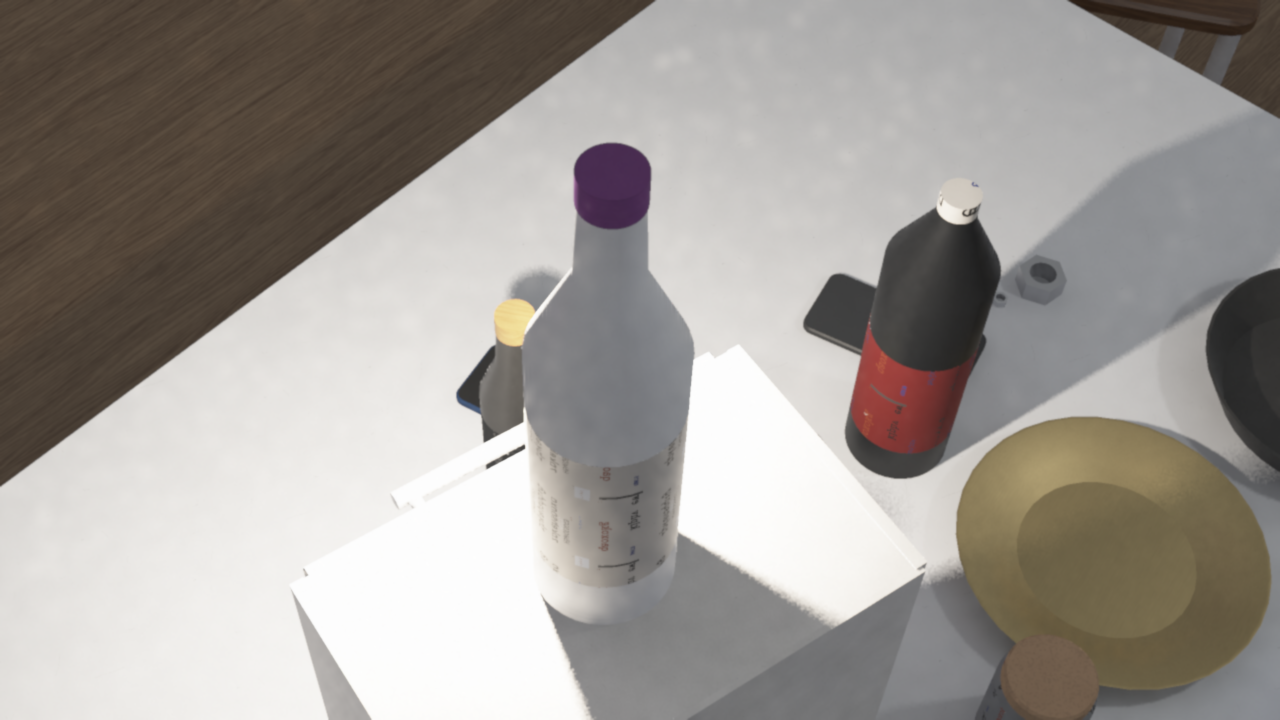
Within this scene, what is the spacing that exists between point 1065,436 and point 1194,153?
0.399 m

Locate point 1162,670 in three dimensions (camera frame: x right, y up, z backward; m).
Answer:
(0.406, -0.241, -1.301)

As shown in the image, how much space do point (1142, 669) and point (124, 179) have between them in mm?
1877

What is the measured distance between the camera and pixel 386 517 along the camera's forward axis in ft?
4.535

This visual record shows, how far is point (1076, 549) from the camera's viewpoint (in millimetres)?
1379

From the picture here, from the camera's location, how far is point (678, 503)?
2.669ft

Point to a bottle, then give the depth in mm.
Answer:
(923,336), 1261 mm

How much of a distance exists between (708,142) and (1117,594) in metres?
0.590

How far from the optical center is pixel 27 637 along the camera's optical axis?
4.293 feet

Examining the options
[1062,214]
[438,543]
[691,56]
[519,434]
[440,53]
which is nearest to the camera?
[438,543]

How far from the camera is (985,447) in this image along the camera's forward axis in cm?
144.1

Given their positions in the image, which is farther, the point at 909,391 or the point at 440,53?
the point at 440,53

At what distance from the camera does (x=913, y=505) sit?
140.4cm

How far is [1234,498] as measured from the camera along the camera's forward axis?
1.391m

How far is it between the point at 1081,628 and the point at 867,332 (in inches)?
11.48

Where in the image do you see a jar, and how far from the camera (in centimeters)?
(1042, 682), 119.6 centimeters

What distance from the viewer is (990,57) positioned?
1.729 meters

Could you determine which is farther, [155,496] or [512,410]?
[155,496]

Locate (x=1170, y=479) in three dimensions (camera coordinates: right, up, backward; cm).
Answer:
(44.7, -10.1, -141.3)
